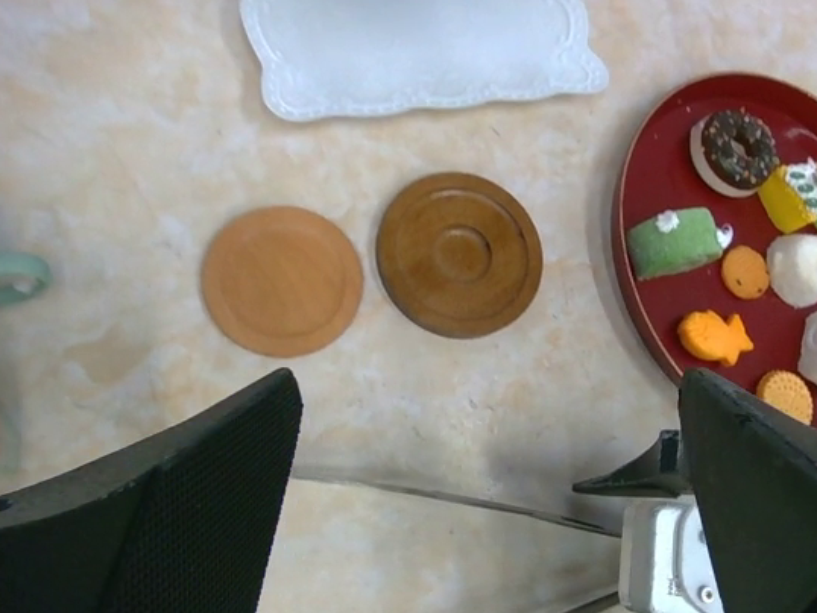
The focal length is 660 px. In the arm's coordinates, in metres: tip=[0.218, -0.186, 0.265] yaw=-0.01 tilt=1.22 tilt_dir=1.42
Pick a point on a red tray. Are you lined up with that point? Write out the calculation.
Red tray: at (662, 164)
Spot straight below the gripper: (335, 464)
Error right in the image ≈ 0.228 m
Error up in the image ≈ 0.230 m
Image right, in the arm's axes = (cos(yaw), sin(yaw)) = (cos(-0.01), sin(-0.01)) = (1.000, -0.010)
Image up, in the arm's axes = (-sin(yaw), cos(yaw)) = (0.010, 1.000)
Move = error right × image right + error up × image up = 0.228 × (1.000, -0.010) + 0.230 × (0.010, 1.000) = (0.230, 0.228) m
Target = tip + move = (0.218, -0.186) + (0.230, 0.228) = (0.448, 0.042) m
Distance to move = √(0.230² + 0.228²) = 0.324 m
Lined up (within 0.02 m)? 0.324 ≥ 0.02, so no
